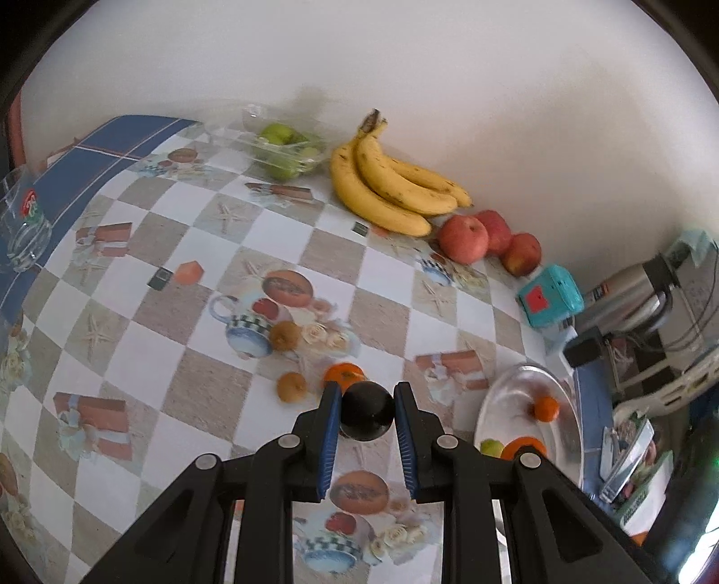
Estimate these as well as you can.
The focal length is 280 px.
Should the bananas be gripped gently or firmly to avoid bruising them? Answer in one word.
Gently
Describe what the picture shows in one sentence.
A black gripper holds a dark round object above a table with a checked, patterned cover, with bananas, apples, other fruit and a metal plate around it.
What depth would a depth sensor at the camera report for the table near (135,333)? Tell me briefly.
About 7.2 in.
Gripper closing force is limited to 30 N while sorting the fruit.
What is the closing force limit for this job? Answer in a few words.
30 N
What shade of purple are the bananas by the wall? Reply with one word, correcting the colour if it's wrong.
Yellow
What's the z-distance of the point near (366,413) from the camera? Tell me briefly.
Maybe 4.3 in.
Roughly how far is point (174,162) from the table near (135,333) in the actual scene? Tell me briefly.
Roughly 10.6 in in a straight line.
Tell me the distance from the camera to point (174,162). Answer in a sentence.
That's 11.2 in.
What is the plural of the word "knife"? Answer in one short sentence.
The plural of "knife" is "knives".
